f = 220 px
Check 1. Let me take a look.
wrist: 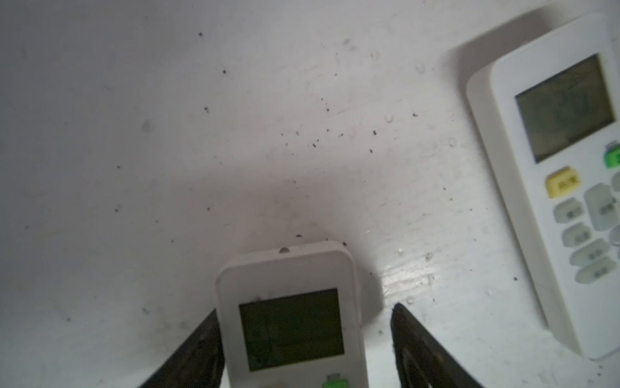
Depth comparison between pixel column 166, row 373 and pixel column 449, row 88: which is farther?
Pixel column 449, row 88, I'd say.
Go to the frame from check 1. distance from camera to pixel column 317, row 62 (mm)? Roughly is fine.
Around 90 mm.
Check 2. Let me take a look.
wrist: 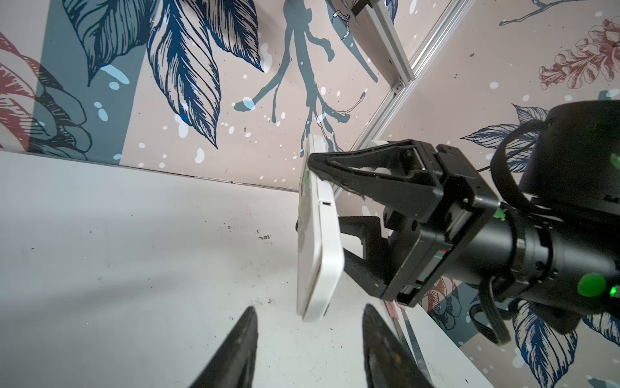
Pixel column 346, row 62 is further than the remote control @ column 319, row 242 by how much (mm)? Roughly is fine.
Just about 401 mm.
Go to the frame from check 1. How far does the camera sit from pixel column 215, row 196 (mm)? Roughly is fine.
91 mm or so.
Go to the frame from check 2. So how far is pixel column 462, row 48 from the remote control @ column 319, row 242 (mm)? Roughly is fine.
Best guess: 719 mm.
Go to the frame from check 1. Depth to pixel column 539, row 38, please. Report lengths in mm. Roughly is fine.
Around 80 mm.
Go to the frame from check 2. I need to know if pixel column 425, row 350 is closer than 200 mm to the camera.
no
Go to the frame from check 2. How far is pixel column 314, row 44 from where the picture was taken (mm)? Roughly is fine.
That's 433 mm.
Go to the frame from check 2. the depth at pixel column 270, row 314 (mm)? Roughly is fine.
Approximately 265 mm.
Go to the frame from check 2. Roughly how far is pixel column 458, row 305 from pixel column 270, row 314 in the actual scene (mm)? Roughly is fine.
I get 508 mm.
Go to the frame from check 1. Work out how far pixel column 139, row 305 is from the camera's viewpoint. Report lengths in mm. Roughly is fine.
Somewhere near 95 mm.
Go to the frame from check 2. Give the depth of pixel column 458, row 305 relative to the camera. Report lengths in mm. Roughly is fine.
Depth: 533 mm.
